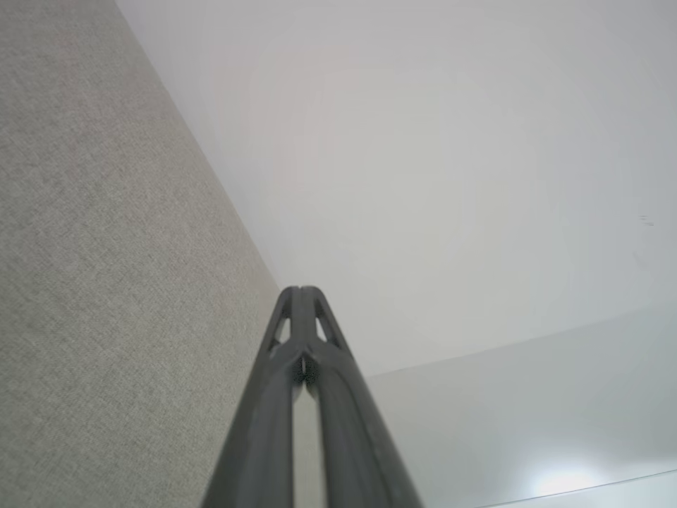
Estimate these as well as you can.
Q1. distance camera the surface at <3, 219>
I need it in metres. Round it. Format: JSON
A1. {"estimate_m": 0.14}

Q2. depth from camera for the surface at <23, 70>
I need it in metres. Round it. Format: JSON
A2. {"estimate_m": 0.18}

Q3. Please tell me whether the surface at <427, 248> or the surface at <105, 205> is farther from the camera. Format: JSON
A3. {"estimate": "surface at <427, 248>"}

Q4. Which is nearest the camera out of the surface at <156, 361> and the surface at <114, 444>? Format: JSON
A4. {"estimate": "surface at <114, 444>"}

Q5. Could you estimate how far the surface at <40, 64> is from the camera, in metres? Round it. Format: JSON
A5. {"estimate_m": 0.19}

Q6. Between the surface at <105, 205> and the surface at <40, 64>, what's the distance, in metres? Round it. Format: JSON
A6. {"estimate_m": 0.10}

